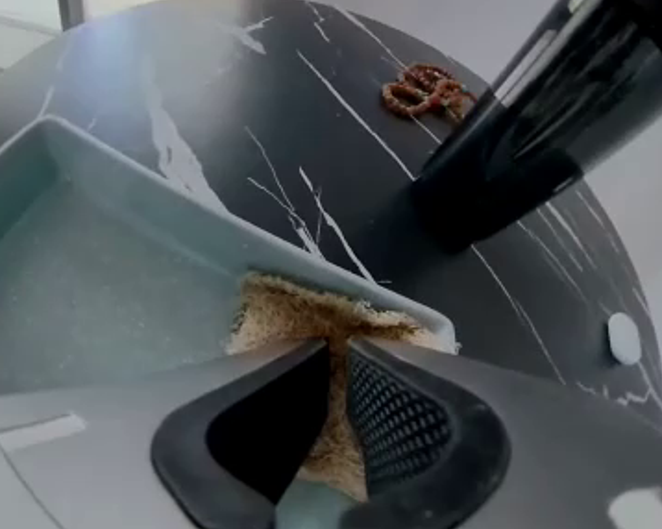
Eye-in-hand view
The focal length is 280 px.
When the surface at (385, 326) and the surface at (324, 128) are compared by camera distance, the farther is the surface at (324, 128).
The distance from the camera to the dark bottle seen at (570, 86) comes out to 0.088 metres.
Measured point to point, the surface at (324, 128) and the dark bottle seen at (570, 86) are 0.155 metres apart.
